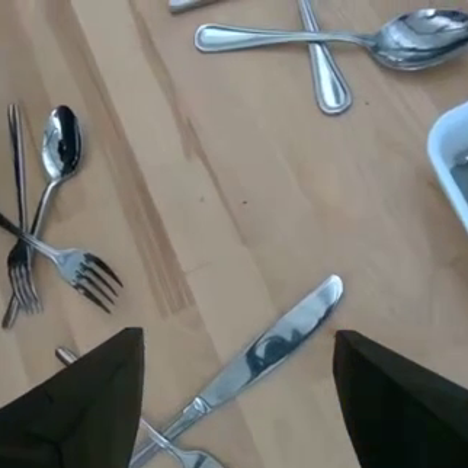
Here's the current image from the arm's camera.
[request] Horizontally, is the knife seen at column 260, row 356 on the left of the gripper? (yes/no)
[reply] No.
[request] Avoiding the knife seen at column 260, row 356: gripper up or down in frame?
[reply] up
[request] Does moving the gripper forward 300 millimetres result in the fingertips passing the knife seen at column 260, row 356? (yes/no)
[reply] Yes.
